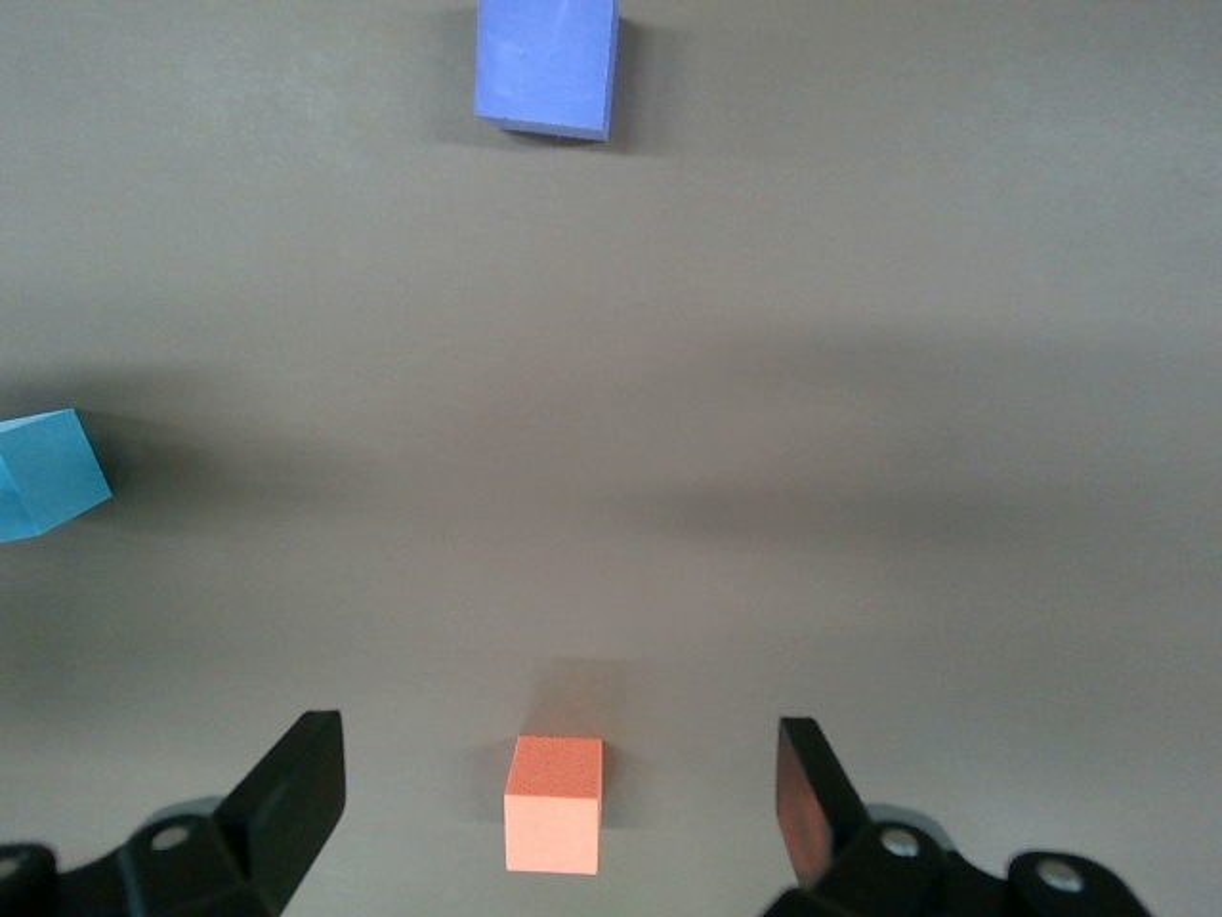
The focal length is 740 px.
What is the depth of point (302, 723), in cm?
14.5
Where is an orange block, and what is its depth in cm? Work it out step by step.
Pixel: (554, 805)
Edge pixels: (505, 802), (602, 807)
Apparent size = sqrt((602 - 505)**2 + (807 - 802)**2) = 97 px
Physical size ~ 6.2 cm
Distance = focal length * physical size / apparent size = 740 * 6.2 / 97 = 47.3 cm
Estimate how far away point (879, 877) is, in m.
0.097
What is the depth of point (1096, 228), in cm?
40.5
